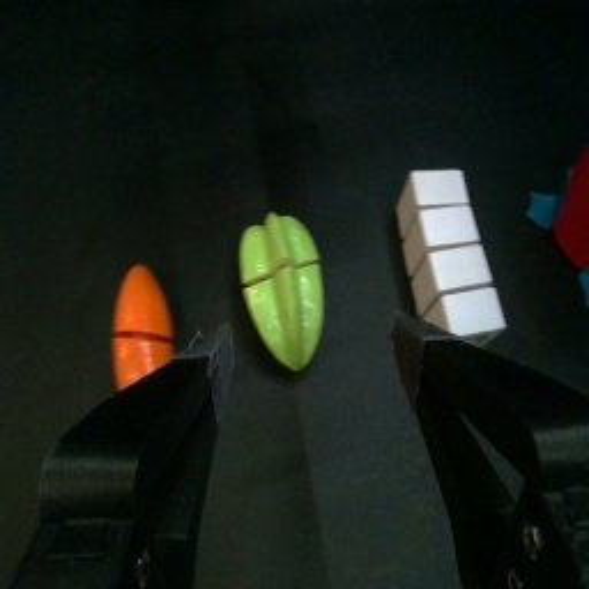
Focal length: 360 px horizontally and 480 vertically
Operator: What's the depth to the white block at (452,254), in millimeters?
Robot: Approximately 228 mm.
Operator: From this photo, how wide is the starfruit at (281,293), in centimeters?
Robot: Approximately 4.8 cm.
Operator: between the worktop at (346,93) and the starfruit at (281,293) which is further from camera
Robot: The worktop.
